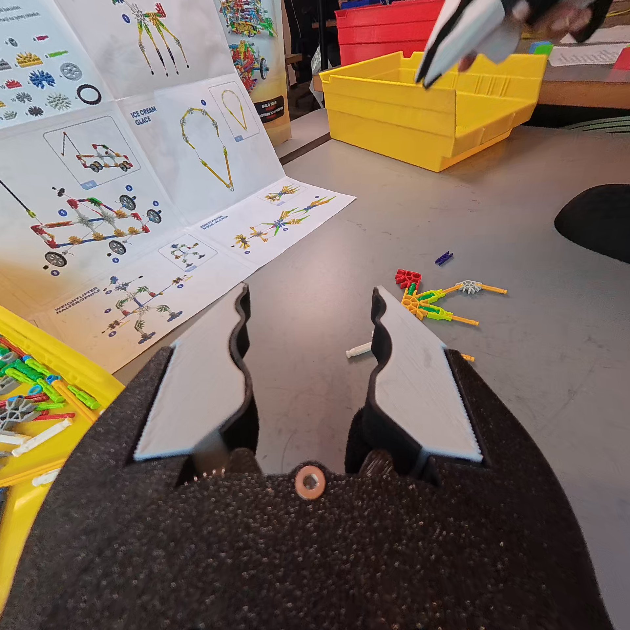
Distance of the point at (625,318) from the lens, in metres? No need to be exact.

About 0.21 m

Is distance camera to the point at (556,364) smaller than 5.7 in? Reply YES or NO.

NO

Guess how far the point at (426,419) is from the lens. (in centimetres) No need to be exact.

About 7 cm

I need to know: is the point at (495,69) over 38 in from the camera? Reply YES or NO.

NO

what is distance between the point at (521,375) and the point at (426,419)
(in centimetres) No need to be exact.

About 17 cm

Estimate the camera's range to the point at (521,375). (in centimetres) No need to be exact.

About 19 cm

